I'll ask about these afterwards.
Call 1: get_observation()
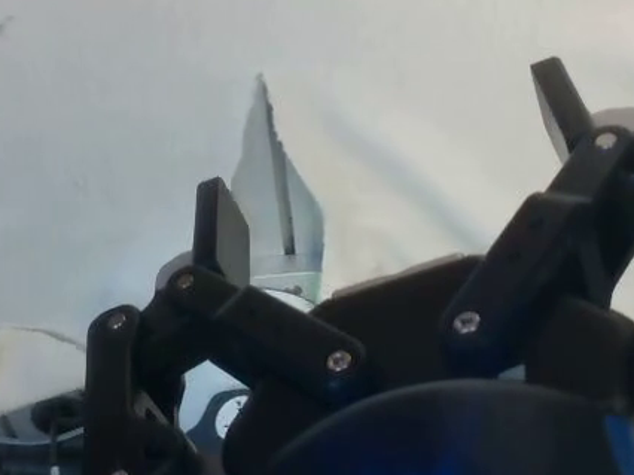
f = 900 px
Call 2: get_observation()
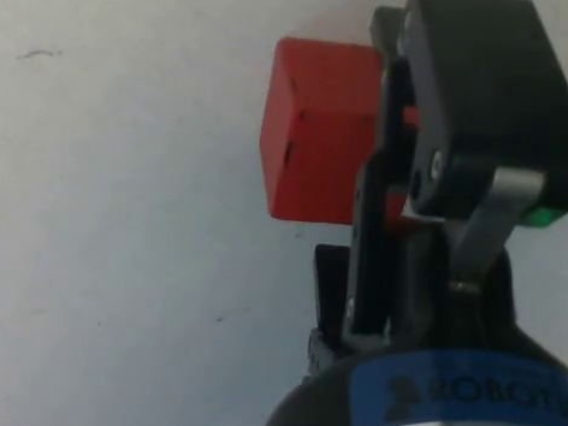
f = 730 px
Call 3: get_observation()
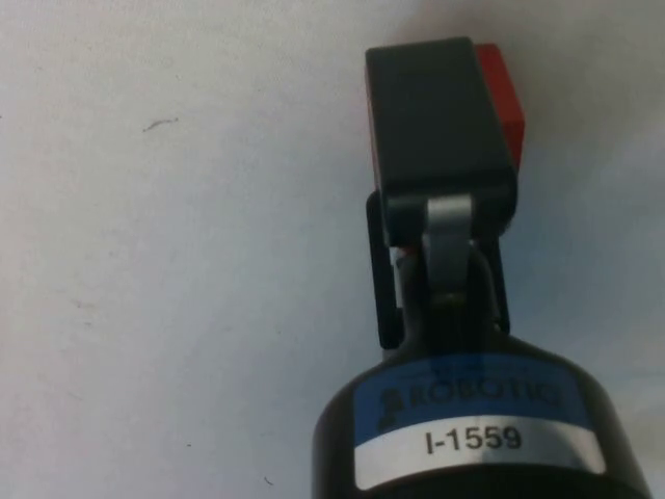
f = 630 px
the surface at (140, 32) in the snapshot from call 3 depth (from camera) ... 22.8 cm.
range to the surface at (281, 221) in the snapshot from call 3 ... 29.6 cm.
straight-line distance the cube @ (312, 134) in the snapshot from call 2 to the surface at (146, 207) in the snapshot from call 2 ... 10.6 cm.
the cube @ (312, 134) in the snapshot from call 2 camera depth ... 23.8 cm.
